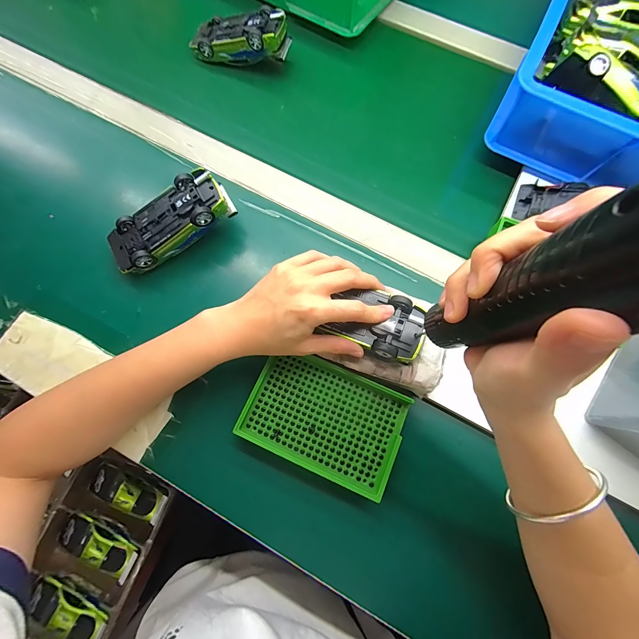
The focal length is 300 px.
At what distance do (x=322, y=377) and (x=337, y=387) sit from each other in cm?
1.7

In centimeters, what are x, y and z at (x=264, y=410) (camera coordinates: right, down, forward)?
(-5.0, 8.3, 27.4)

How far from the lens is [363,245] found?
0.338 m

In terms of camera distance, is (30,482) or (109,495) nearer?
(30,482)

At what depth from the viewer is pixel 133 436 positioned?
0.275 meters

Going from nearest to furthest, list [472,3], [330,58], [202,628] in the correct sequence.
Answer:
1. [202,628]
2. [330,58]
3. [472,3]

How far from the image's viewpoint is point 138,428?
27.6 cm

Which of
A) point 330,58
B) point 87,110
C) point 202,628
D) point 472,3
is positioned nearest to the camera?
point 202,628

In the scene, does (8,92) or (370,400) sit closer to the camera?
(370,400)

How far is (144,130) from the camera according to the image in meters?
0.365

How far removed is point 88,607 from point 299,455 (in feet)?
1.478

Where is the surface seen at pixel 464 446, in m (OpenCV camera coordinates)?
(0.135, 0.117, 0.277)

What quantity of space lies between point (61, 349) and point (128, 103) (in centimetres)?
31.0

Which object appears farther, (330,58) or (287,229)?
(330,58)

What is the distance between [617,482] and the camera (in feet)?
0.877

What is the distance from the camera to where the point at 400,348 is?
0.257m

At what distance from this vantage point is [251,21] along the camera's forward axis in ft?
1.199

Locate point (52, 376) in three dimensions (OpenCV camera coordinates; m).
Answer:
(-0.260, 0.055, 0.290)

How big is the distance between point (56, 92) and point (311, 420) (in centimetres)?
50.1

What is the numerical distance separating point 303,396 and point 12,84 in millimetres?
541

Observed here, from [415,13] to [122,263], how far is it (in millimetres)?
520

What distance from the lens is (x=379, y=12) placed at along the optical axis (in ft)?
1.384

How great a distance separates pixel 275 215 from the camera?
0.344 meters
